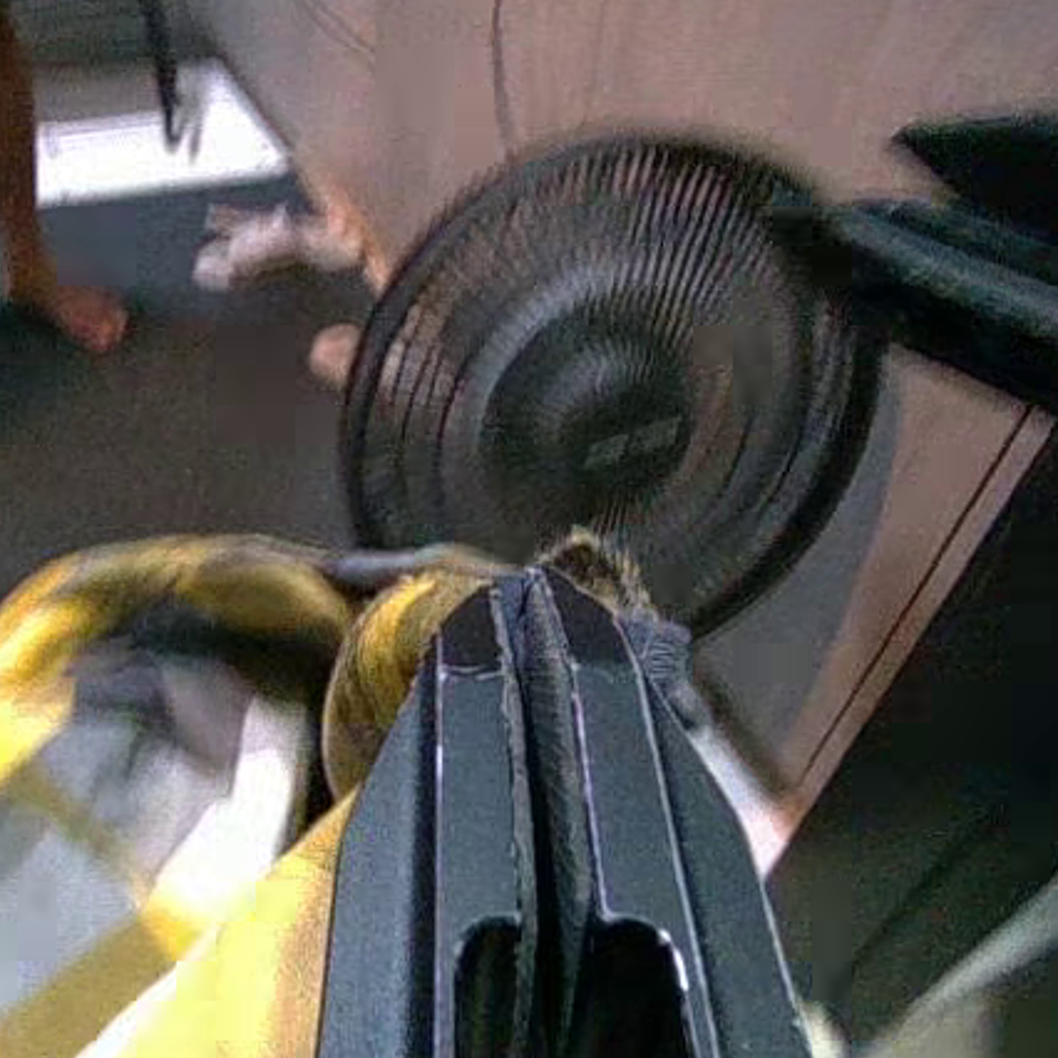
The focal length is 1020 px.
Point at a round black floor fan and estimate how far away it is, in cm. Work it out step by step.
Pixel: (604, 353)
Edge pixels: (578, 523), (674, 140)
Size in pixels = √((674 − 578)² + (523 − 140)²) = 395 px
True size ≈ 21.4 cm
Distance = focal length × true size / size in pixels = 1020 × 21.4 / 395 = 55.3 cm
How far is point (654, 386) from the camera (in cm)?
57.8
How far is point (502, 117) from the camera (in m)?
1.001
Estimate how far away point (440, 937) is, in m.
0.068
